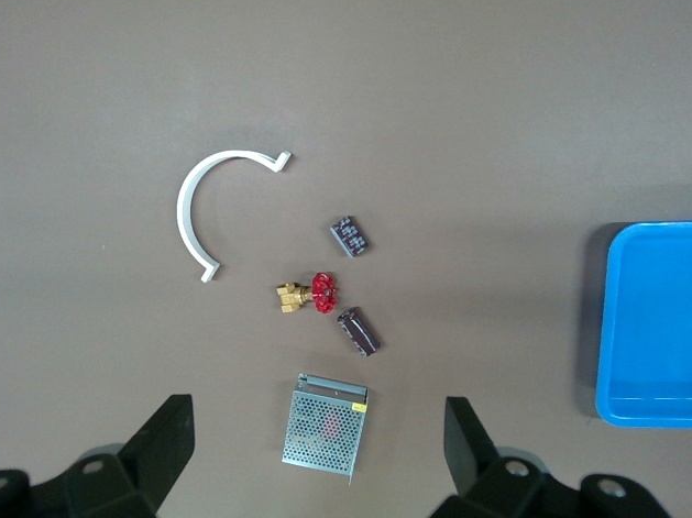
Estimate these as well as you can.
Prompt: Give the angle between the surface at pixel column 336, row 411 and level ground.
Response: 1°.

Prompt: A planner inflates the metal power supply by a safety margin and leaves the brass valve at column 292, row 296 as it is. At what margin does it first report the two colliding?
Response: 9.6 cm.

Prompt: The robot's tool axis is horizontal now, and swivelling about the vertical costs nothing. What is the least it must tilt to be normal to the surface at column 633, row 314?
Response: 89°.

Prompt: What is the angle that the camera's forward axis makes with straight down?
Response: 11°.

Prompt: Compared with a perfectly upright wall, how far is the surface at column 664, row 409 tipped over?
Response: 33°.

